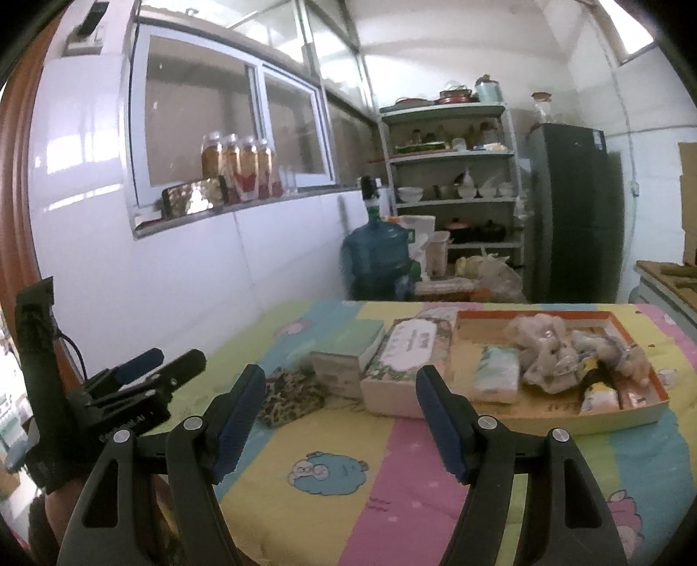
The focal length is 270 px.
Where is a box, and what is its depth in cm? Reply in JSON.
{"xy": [342, 356], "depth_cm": 29.6}
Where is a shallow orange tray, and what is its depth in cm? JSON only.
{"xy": [553, 407], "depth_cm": 21.2}
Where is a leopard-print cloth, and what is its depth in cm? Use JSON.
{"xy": [294, 395], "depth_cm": 31.2}
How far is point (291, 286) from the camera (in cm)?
78.2
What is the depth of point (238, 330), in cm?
57.9
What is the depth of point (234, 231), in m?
0.572
